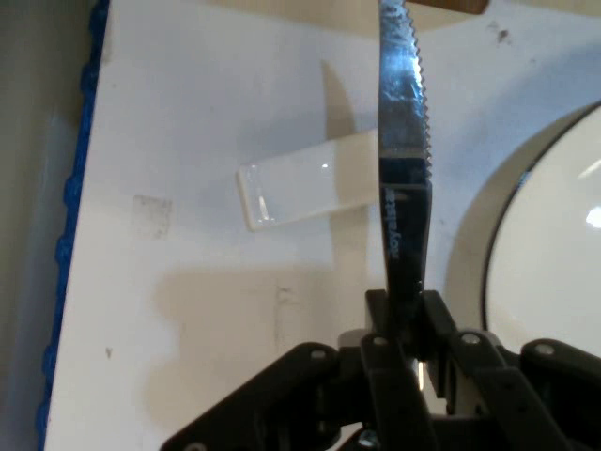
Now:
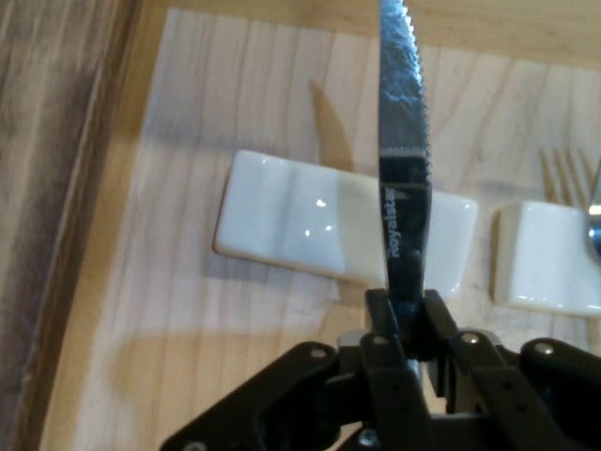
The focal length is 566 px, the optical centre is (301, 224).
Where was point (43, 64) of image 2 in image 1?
out of view
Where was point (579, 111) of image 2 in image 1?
out of view
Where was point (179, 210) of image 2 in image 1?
out of view
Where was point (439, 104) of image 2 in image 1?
out of view
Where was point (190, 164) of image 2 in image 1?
out of view
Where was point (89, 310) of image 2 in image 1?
out of view
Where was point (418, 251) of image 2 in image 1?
moved
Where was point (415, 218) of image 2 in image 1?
moved
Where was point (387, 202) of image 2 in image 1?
moved
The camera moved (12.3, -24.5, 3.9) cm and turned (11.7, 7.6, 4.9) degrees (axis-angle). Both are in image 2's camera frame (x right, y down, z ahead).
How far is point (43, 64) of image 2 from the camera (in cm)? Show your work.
In image 1: out of view, so can't triangulate
Estimated depth: about 15.1 cm
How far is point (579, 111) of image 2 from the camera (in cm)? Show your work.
In image 1: out of view, so can't triangulate
Estimated depth: about 26.4 cm
